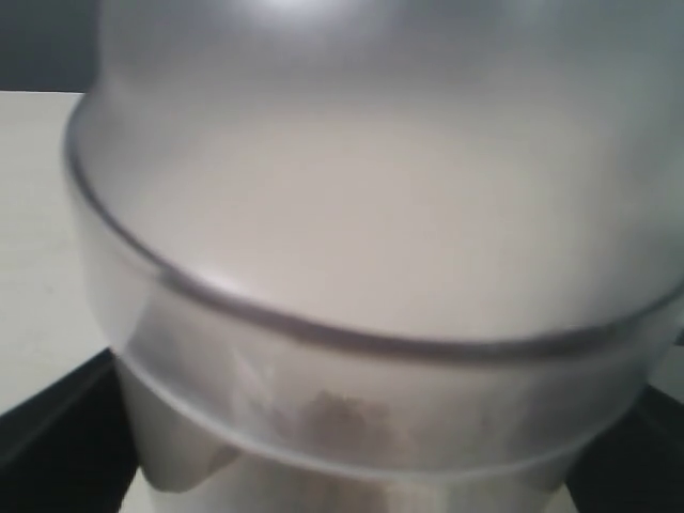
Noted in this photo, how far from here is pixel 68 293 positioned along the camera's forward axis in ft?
0.823

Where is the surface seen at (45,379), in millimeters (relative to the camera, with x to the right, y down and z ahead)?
(-118, 59, 212)

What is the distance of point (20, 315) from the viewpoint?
0.236m

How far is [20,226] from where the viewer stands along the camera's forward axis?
0.285 meters

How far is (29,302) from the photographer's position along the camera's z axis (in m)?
0.243

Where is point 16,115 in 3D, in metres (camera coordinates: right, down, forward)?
(-0.232, -0.084, 0.382)

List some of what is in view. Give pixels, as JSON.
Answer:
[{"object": "bottle", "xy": [363, 246]}]

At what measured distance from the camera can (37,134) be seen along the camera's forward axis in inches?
14.37

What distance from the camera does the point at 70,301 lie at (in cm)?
24.7

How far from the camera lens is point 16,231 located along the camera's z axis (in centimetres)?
28.1

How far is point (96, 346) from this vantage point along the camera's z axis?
0.748 ft
